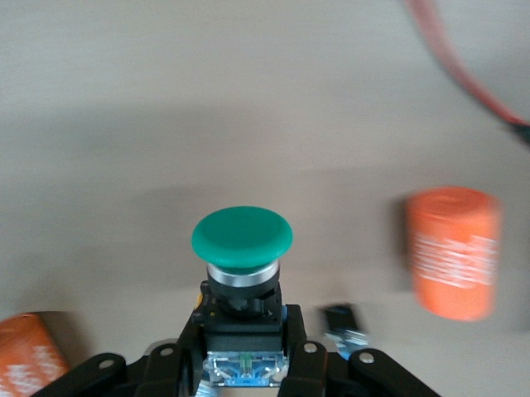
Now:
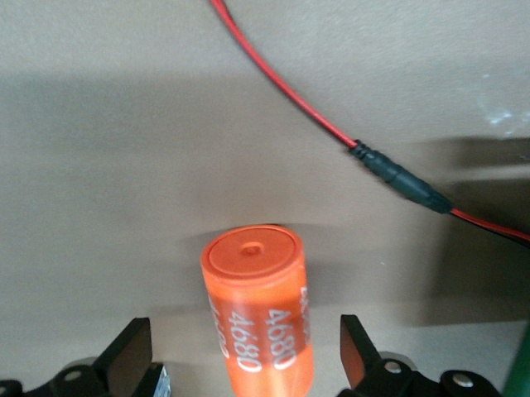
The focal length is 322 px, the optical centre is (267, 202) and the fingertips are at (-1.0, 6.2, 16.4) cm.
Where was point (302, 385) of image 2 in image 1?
[489, 305]
